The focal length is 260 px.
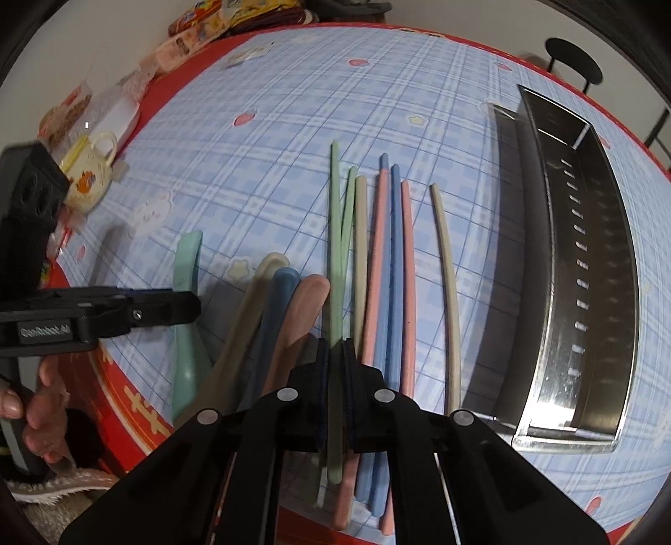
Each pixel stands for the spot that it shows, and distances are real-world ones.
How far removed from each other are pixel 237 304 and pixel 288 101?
21.2 centimetres

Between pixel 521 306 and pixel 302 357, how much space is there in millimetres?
132

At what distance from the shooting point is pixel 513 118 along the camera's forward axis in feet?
0.584

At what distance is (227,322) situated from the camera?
15.3 centimetres

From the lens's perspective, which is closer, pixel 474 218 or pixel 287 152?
pixel 474 218

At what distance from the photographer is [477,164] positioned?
0.537 feet

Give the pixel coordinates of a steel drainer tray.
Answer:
(587, 273)

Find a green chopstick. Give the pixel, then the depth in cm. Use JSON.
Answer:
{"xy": [336, 252], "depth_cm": 15.4}

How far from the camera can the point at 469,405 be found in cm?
11.6

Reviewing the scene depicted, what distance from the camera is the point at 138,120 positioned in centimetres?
30.2

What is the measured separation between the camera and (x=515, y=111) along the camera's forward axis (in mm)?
181

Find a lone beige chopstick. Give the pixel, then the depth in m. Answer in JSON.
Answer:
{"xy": [449, 285], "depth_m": 0.136}

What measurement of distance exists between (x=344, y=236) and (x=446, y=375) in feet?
0.335

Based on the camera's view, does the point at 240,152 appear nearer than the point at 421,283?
No

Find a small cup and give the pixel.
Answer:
[90,176]

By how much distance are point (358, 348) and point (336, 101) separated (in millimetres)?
223

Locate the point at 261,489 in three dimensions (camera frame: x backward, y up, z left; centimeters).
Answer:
(-4.1, -4.6, 1.6)

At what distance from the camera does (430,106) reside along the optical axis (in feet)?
0.629

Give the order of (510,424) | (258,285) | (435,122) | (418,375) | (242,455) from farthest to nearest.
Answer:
(435,122) → (258,285) → (418,375) → (510,424) → (242,455)

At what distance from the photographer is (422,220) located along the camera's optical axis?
0.155 meters

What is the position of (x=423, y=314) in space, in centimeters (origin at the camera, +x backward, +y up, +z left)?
(-13.6, -2.0, -5.0)
